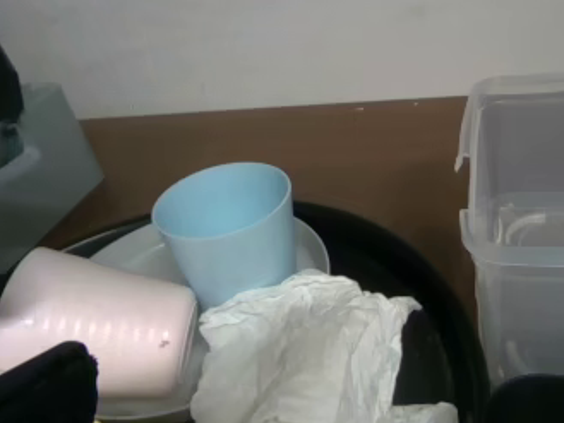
Which way, left or right, is the wrong direction to pan the camera to centre the plate seen at 141,256? -> right
From the camera's perspective, should a hand pushing the blue cup sideways toward the gripper start on its left or right side? -> left
